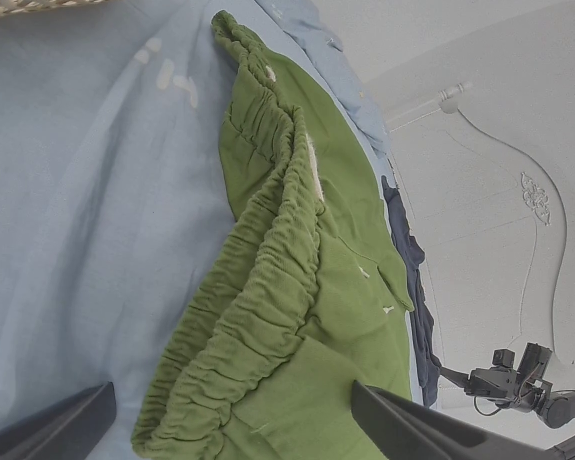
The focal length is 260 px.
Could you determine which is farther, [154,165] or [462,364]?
[462,364]

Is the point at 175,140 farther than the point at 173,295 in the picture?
Yes

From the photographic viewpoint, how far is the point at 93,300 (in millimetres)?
67

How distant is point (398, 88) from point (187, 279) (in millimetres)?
1893

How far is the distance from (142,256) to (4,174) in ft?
0.192

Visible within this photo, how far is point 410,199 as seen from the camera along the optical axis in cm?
116.6

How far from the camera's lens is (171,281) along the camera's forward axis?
9.7 centimetres

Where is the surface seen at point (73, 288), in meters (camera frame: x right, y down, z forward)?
(-0.067, 0.017, 0.063)

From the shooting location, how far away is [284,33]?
20.20 inches

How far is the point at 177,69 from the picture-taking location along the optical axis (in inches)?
5.73

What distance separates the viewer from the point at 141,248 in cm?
9.0

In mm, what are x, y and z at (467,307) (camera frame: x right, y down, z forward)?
(675, 261, 857)

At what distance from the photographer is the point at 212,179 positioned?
5.55 inches

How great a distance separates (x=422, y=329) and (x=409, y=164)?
2.935ft

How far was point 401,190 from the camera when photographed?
1.215 meters

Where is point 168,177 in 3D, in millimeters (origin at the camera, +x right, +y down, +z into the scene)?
(-55, -26, 113)

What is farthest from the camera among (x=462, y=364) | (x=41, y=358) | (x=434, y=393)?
(x=462, y=364)

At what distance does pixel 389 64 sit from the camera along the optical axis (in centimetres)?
164.5

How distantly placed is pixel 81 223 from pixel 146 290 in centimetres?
3.5

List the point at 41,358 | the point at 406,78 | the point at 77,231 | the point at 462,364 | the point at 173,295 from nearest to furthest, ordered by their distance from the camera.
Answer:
the point at 41,358
the point at 77,231
the point at 173,295
the point at 462,364
the point at 406,78

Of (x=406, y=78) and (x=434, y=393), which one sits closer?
(x=434, y=393)

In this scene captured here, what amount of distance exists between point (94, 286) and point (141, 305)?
19 mm

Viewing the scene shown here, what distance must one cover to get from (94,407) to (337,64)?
838 mm
